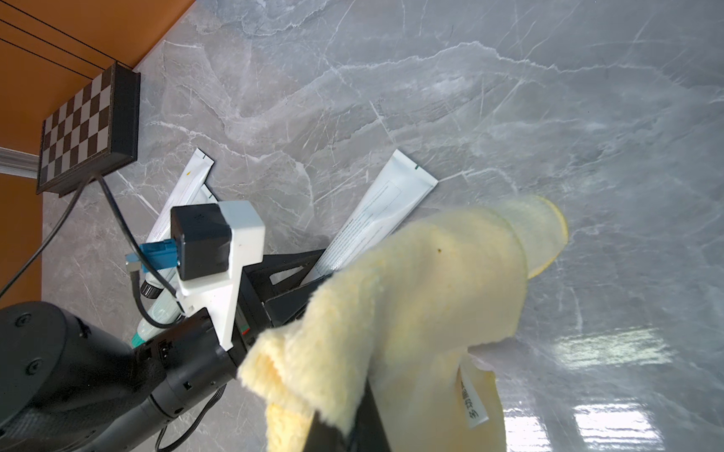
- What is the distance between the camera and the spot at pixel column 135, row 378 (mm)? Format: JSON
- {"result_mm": 174}
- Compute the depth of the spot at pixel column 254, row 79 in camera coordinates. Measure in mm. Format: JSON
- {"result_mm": 356}
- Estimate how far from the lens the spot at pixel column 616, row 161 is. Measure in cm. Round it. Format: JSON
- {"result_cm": 20}
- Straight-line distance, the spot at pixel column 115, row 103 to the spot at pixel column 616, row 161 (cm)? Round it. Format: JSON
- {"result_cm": 66}
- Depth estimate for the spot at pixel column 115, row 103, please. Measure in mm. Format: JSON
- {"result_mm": 450}
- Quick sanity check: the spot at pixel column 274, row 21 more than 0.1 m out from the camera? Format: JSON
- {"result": true}
